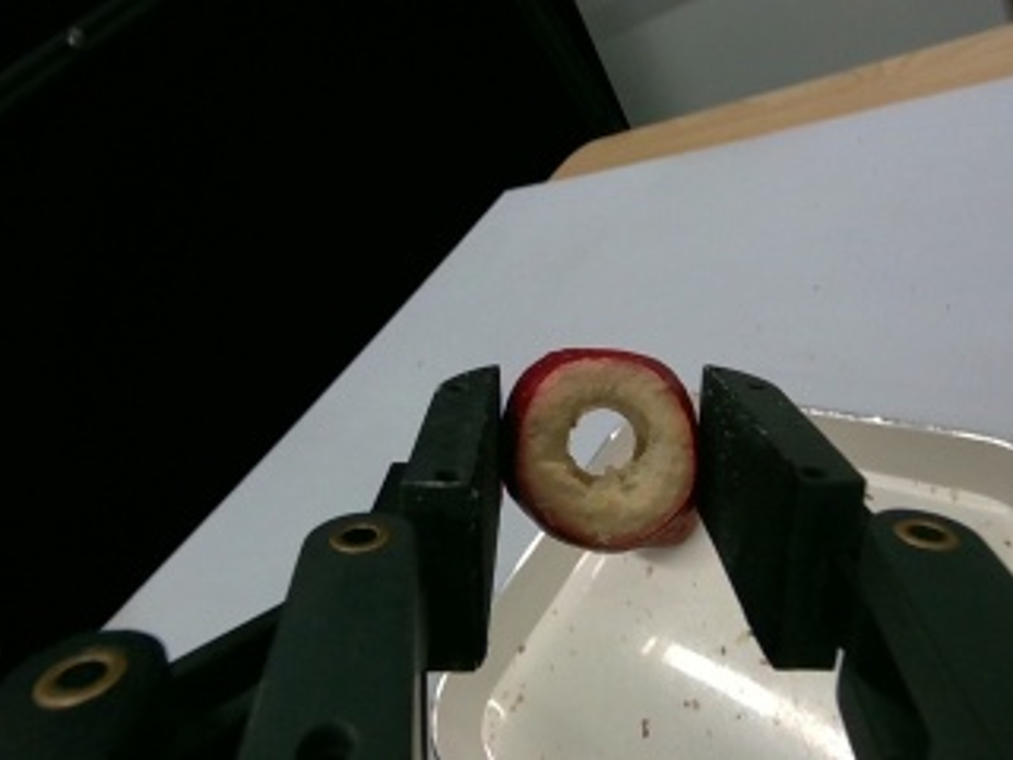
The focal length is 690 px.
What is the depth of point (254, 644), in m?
0.064
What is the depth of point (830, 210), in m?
0.317
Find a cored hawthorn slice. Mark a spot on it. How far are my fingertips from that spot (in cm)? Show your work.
Where the fingertips would meet: pixel (597, 419), depth ≈ 11.2 cm
Cored hawthorn slice: pixel (615, 511), depth ≈ 8.1 cm
Ahead = object depth − fingertip depth = 8.1 − 11.2 = -3.1 cm
Right of the fingertips ≈ 0.0 cm
Down from the fingertips ≈ 0.9 cm
Straight-line distance = √(ahead² + right² + down²) = √((-3.1)² + 0.0² + 0.9²) = 3.2 cm
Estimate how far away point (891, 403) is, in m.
0.223
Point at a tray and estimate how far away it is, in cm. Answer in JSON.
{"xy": [625, 672], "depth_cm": 20.7}
